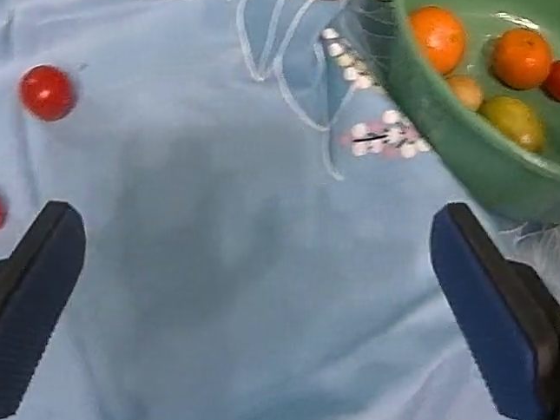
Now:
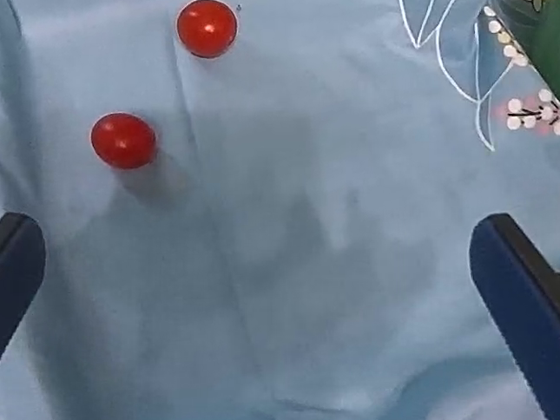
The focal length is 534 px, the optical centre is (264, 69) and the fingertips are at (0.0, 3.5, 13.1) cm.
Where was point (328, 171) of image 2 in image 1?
[166, 221]
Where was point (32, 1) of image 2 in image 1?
out of view
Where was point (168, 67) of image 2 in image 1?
[16, 134]
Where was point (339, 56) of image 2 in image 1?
[180, 101]
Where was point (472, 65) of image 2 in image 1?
[319, 91]
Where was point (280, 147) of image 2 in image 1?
[118, 201]
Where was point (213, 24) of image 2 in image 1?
[49, 89]
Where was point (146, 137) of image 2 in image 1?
out of view
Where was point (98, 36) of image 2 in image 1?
out of view
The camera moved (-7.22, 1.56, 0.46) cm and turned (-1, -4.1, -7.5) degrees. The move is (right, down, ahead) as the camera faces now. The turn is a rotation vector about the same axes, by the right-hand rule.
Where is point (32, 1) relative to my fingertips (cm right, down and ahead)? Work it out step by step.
Same point in image 1: out of view, so can't triangulate
Depth by eye ≈ 27.5 cm
Right of the camera ≈ -12.9 cm
Down from the camera ≈ -3.8 cm
Offset = (right, down, depth) − fingertips = (-12.9, -3.8, 27.5) − (0.0, 3.5, 13.1) = (-12.9, -7.3, 14.4) cm
Would the fingertips close on that exact spot? no
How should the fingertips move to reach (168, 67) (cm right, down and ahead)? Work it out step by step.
Same point in image 1: (16, 134)
Lens distortion: too large to triangulate
Depth by eye ≈ 28.2 cm
Right of the camera = (x − centre x) × depth / focal length = (168 − 264) × 28.2 / 534 = -5.1 cm
Down from the camera = (y − centre y) × depth / focal length = (67 − 69) × 28.2 / 534 = -0.1 cm
Offset = (right, down, depth) − fingertips = (-5.1, -0.1, 28.2) − (0.0, 3.5, 13.1) = (-5.1, -3.6, 15.1) cm
Would the fingertips close on that exact spot? no
